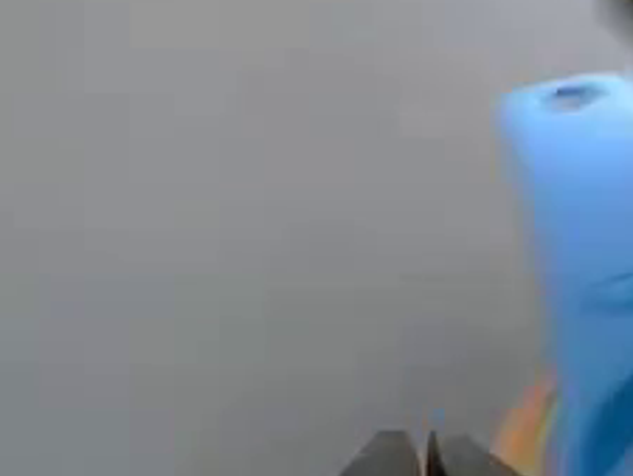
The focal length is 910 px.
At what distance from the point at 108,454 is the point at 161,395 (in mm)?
19

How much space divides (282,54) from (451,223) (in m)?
0.077

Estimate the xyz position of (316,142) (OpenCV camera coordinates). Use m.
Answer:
(0.000, -0.026, 0.259)

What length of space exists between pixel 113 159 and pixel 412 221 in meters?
0.086

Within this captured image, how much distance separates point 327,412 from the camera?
0.215 meters

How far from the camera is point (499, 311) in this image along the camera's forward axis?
225mm

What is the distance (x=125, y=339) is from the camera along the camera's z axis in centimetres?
23.0

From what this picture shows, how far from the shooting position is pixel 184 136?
26.4 centimetres

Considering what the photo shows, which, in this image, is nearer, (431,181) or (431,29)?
(431,181)

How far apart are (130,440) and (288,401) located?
1.51 inches

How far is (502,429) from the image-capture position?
0.209m

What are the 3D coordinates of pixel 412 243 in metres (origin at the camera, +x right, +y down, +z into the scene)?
(0.025, 0.002, 0.238)

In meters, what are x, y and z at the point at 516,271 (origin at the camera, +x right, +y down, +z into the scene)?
(0.051, 0.009, 0.231)

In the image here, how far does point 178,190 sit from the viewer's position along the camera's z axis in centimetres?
25.3

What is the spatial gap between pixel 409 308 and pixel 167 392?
0.207 feet

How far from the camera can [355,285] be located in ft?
0.763

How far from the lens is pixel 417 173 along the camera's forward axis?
250 millimetres

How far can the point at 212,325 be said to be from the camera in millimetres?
230
